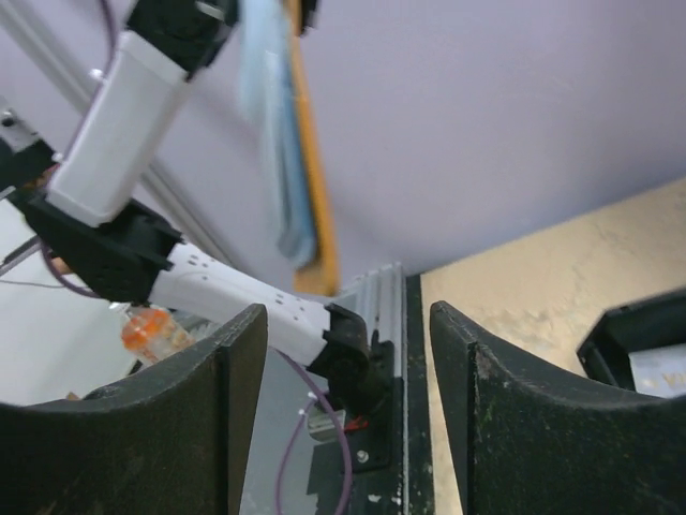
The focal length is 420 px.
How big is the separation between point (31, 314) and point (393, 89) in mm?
2531

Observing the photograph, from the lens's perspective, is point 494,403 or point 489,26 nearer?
point 494,403

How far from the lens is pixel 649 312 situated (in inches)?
16.11

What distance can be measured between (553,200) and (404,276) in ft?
0.938

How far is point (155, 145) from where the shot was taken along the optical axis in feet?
1.227

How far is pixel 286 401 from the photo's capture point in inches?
26.59

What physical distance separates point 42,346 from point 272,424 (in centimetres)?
229.7

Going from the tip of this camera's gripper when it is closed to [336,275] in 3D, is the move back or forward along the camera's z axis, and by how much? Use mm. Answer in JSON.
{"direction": "back", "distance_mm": 31}

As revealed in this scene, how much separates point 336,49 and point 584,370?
0.518m

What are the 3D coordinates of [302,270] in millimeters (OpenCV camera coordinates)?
(-14, 2, 129)

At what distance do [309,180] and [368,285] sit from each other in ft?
2.276

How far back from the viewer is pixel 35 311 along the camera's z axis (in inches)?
91.01

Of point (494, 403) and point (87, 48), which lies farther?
point (87, 48)

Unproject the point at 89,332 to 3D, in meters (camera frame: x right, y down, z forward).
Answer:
(-1.571, 0.415, 2.512)

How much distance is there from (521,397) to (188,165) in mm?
753

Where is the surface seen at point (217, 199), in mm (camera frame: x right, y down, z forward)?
(-241, -116, 761)

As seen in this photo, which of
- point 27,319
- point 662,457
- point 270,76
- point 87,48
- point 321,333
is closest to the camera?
point 662,457

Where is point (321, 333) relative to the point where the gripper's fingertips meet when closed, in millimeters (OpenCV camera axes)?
(-33, 66, 343)

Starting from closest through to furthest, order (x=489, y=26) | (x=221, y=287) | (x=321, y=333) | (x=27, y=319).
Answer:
(x=221, y=287), (x=321, y=333), (x=489, y=26), (x=27, y=319)

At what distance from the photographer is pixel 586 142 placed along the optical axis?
62.6 cm

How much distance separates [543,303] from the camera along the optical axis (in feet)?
1.866

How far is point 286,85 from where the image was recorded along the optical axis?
0.121 metres

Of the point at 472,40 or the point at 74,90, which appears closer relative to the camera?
the point at 472,40

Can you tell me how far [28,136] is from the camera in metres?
0.994

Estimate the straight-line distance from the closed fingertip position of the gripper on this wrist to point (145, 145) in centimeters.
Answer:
30.3

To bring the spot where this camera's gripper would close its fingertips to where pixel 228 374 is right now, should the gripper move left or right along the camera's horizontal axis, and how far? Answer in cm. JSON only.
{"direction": "left", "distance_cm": 2.6}

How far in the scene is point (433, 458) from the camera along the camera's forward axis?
0.482 metres
